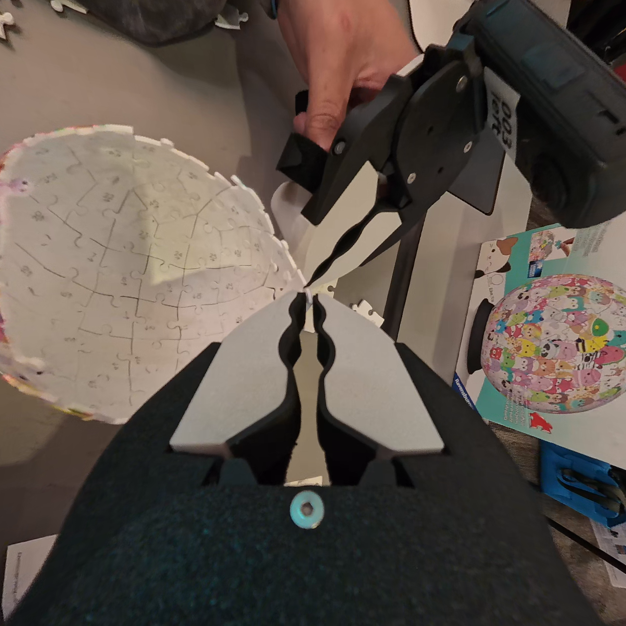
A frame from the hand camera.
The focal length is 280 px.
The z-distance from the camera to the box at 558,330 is 23.3 cm.
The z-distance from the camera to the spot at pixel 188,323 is 18.5 cm.
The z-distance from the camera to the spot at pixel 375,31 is 14.8 cm.
